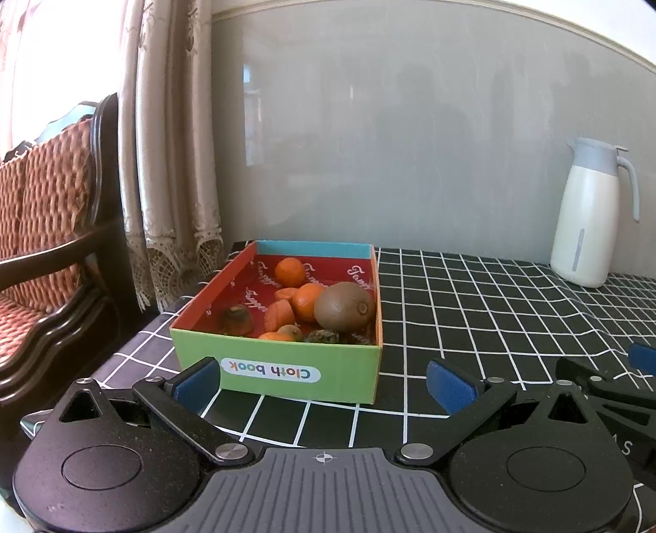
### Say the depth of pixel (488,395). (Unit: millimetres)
About 80 millimetres.

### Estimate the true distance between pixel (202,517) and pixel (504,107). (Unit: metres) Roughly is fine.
About 0.67 metres.

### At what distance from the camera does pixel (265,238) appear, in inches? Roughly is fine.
About 27 inches.

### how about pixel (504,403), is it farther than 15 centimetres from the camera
No.

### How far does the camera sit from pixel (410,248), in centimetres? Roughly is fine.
About 62 centimetres.

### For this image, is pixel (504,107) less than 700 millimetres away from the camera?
Yes.

